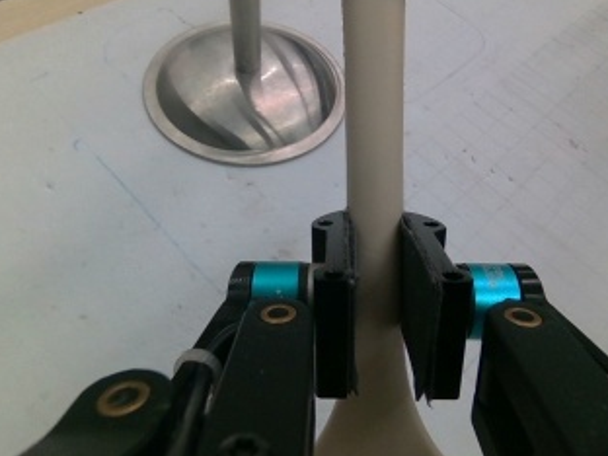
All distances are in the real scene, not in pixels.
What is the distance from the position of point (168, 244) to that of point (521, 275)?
0.21 m

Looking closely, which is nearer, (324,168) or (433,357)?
(433,357)

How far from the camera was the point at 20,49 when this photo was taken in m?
0.32

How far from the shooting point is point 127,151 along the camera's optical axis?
0.28 meters

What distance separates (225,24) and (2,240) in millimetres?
220

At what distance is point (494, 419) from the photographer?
2.66 inches

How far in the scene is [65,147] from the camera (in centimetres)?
28.3

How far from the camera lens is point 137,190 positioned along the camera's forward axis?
272 mm

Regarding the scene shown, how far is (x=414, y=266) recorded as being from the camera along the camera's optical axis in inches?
3.51

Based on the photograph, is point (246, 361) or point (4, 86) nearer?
point (246, 361)

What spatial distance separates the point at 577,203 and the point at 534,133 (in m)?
0.07

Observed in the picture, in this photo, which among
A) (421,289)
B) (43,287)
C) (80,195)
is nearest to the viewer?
(421,289)

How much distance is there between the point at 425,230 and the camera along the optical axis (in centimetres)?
9.4

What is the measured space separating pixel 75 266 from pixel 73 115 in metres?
0.11

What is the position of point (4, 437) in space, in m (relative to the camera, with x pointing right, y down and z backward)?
(-0.137, 0.096, -0.203)

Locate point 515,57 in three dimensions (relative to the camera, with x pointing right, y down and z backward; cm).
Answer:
(19.0, -15.3, -36.5)

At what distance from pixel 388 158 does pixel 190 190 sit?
0.20 meters

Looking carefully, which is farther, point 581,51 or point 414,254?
point 581,51

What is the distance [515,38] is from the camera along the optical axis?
38.0cm

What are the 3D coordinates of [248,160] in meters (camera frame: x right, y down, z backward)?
(-0.036, -0.045, -0.286)

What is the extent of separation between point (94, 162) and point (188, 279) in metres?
0.10

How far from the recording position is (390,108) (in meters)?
0.09

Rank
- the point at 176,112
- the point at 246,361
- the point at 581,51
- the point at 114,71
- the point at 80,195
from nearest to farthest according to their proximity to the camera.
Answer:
the point at 246,361 → the point at 80,195 → the point at 176,112 → the point at 114,71 → the point at 581,51
